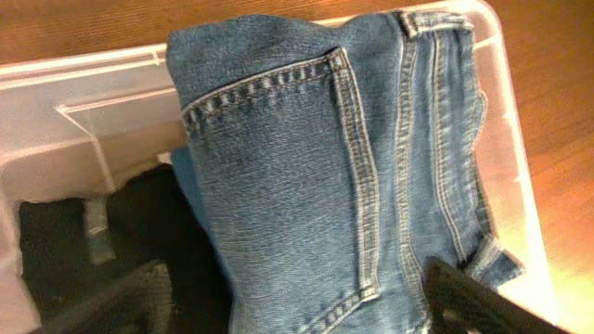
the container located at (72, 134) approach-axis distance ahead of gripper:
6 inches
lateral correction for the container:
Left
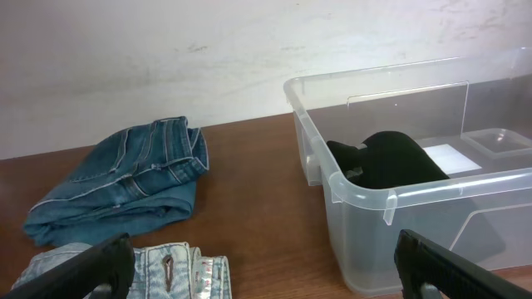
the black garment located at (392, 163) approach-axis distance ahead of gripper:
8 inches
lateral correction for the black garment located at (392, 163):
Right
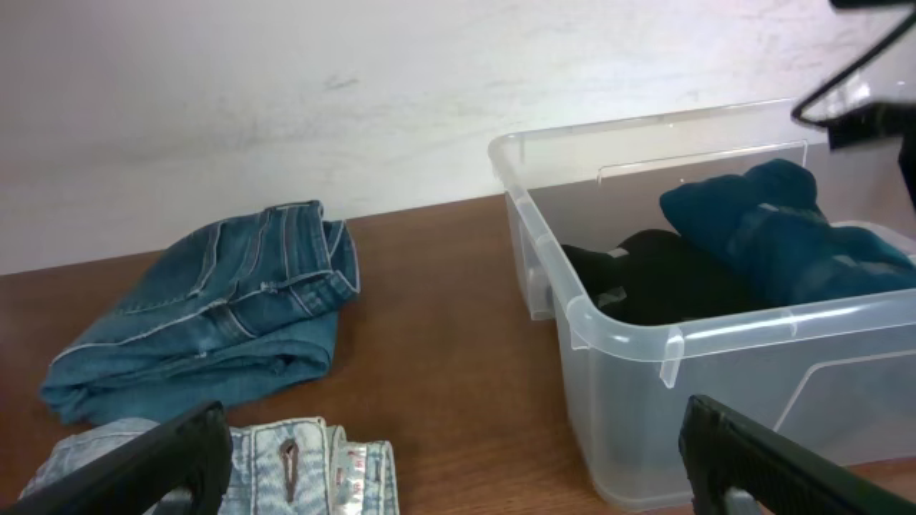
the container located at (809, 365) approach-axis distance ahead of gripper:
3 inches
lateral correction for the container:
Right
